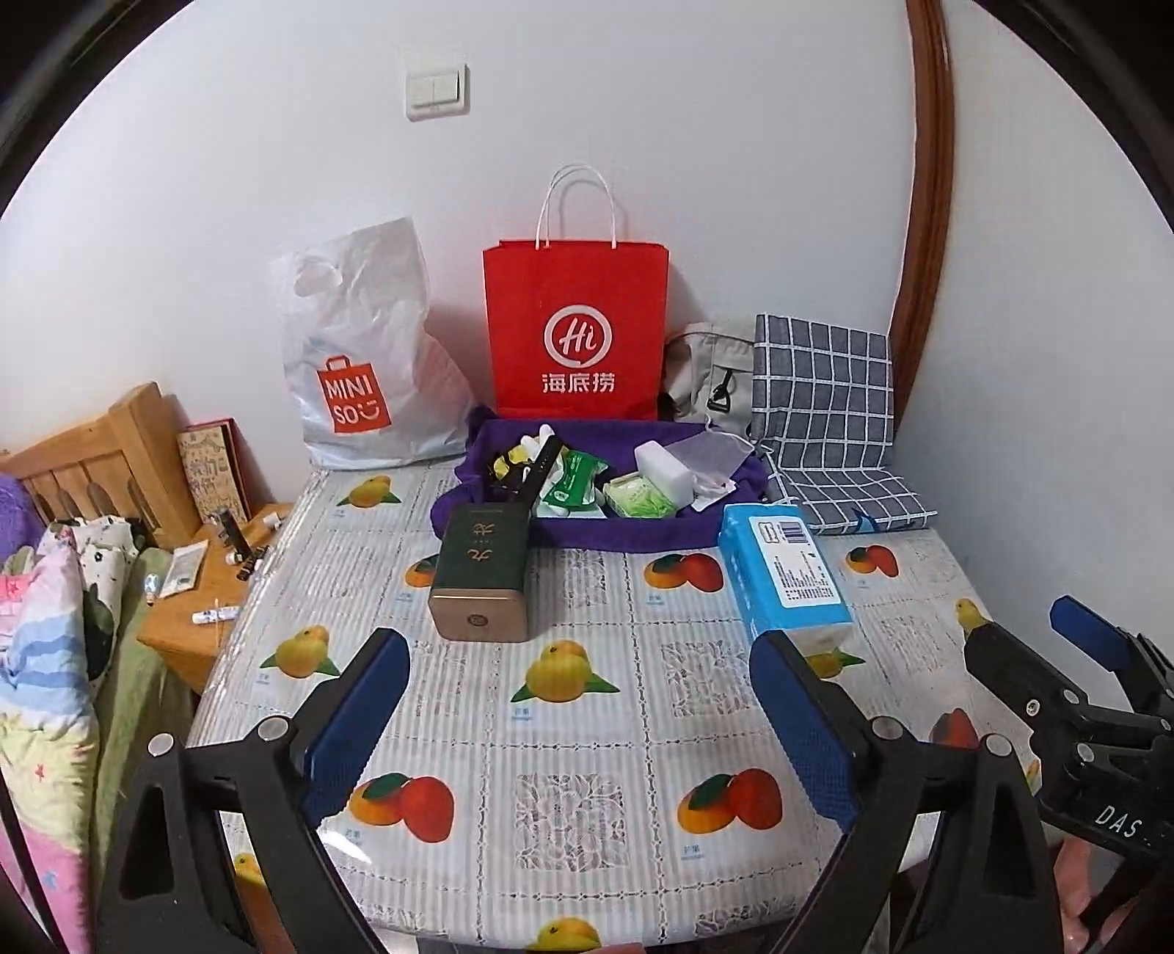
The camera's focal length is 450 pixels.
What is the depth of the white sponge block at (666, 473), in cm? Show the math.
Actual size ≈ 9.1 cm
Edge pixels: (637, 446), (693, 498)
Size in pixels = √((693 - 637)² + (498 - 446)²) = 76 px
Depth = focal length · actual size / size in pixels = 450 · 9.1 / 76 = 53.9 cm
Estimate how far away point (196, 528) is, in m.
0.714
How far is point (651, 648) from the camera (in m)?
0.388
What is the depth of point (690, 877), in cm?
22.9
